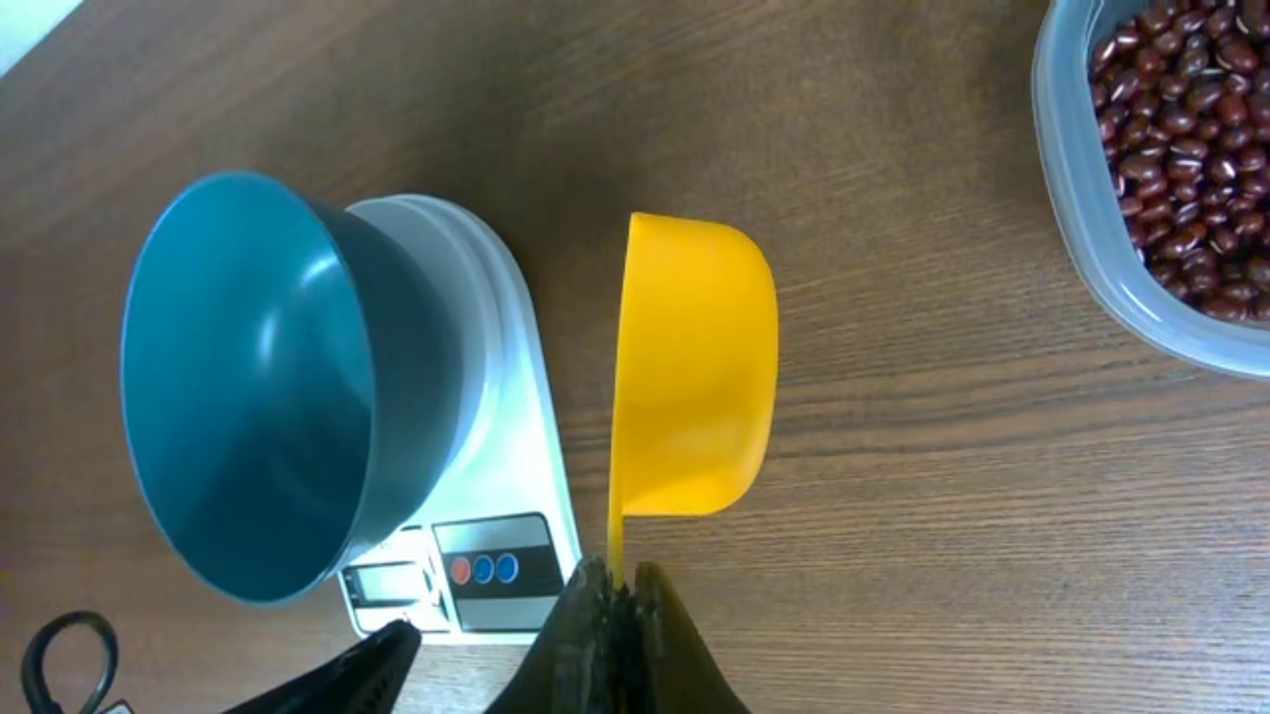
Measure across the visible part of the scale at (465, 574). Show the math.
Physical span ≈ 21.0 cm
Edge pixels: (458, 644), (468, 214)
Span in the image = sqrt((468 - 458)^2 + (644 - 214)^2) = 430 px
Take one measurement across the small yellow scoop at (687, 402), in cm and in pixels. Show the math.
Physical span ≈ 2.8 cm
Edge pixels: (616, 398), (772, 408)
Span in the image = sqrt((772 - 616)^2 + (408 - 398)^2) = 156 px
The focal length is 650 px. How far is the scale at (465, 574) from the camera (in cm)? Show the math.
Distance = focal length * physical span / span in the image = 650 * 21.0 / 430 = 31.7 cm
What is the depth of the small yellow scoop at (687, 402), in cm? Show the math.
Distance = focal length * physical span / span in the image = 650 * 2.8 / 156 = 11.7 cm
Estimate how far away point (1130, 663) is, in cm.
20.6
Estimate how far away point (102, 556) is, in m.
0.507
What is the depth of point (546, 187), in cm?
30.5
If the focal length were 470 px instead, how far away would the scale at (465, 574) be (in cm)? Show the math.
Distance = focal length * physical span / span in the image = 470 * 21.0 / 430 = 23.0 cm
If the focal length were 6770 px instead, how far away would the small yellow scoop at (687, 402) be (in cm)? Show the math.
Distance = focal length * physical span / span in the image = 6770 * 2.8 / 156 = 121.5 cm
